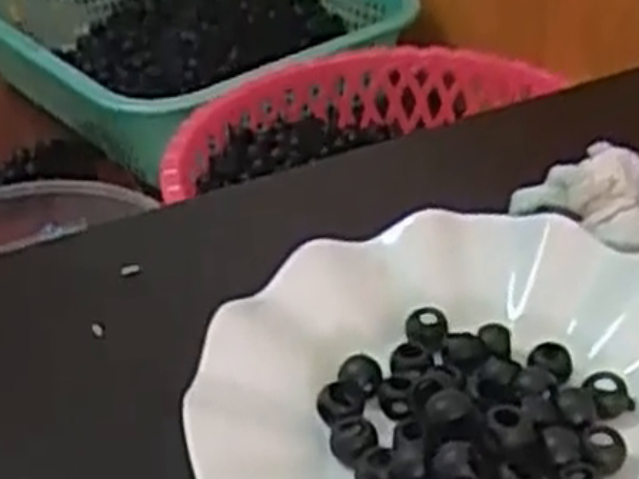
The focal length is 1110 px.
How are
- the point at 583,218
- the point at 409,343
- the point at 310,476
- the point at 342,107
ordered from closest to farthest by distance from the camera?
1. the point at 310,476
2. the point at 409,343
3. the point at 583,218
4. the point at 342,107

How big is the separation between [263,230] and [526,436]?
14.7cm

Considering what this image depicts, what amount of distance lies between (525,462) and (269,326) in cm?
10.7

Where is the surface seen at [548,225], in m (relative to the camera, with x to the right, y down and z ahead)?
(0.087, -0.005, 0.418)

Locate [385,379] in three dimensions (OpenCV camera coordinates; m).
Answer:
(0.022, 0.047, 0.365)

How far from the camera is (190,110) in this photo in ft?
2.660

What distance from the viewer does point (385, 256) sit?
41.3 cm

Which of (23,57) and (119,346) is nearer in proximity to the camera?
(119,346)

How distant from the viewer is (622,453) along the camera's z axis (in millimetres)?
334

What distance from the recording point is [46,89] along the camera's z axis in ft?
3.286

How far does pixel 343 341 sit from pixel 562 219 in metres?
0.103

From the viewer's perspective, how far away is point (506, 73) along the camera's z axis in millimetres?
810

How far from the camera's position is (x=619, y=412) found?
353 mm

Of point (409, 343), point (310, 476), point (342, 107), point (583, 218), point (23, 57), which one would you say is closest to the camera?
point (310, 476)

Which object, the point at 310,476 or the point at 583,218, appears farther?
the point at 583,218

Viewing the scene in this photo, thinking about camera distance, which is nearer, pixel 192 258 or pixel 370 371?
pixel 370 371

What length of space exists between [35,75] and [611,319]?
2.392 feet

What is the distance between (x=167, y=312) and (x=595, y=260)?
0.555 ft

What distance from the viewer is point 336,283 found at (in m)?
0.402

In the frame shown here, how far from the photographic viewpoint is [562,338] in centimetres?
38.5

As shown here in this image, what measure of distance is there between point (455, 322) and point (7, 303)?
184 mm

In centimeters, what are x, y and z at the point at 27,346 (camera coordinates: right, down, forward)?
(-12.0, 4.4, 46.0)

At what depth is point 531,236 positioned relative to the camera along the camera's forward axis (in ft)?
1.364
